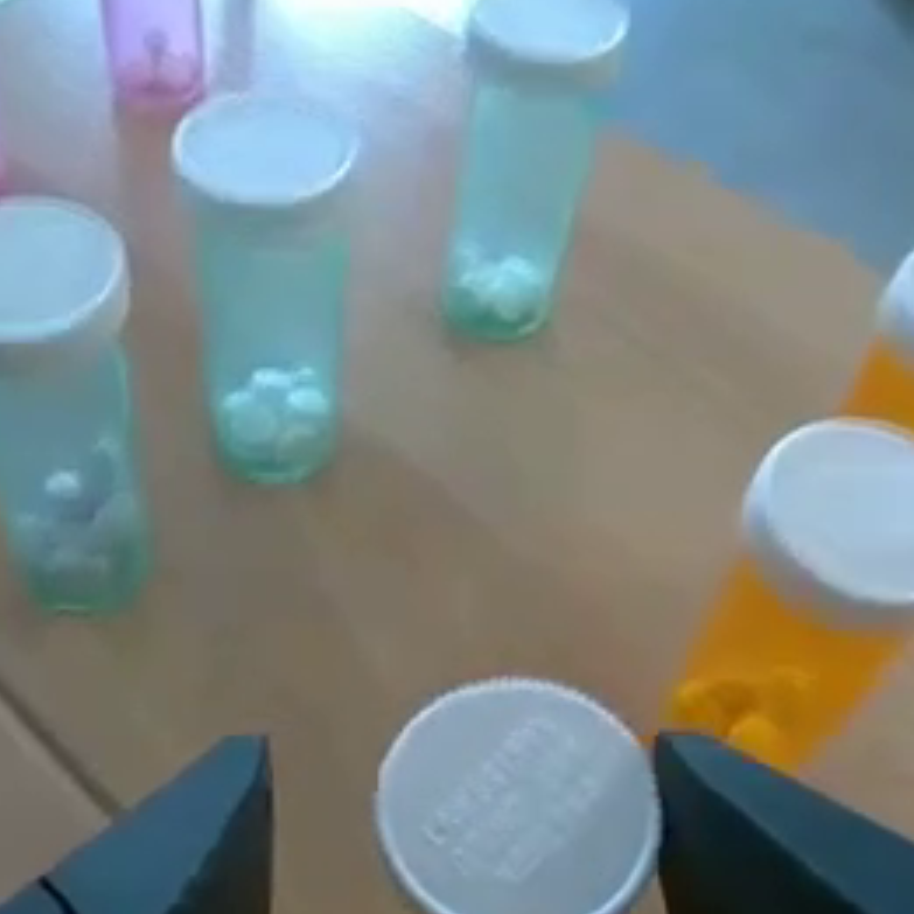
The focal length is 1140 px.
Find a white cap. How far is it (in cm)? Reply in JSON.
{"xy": [516, 807], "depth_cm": 9.9}
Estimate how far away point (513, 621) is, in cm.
18.6
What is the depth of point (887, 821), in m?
0.170
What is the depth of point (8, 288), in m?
0.143
